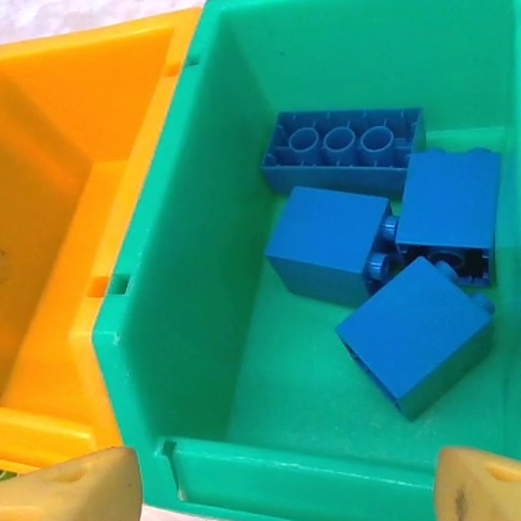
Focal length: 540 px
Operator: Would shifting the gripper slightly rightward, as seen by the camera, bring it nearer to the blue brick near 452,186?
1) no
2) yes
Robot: 2)
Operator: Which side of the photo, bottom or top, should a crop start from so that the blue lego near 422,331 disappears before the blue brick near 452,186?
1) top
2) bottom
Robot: 2)
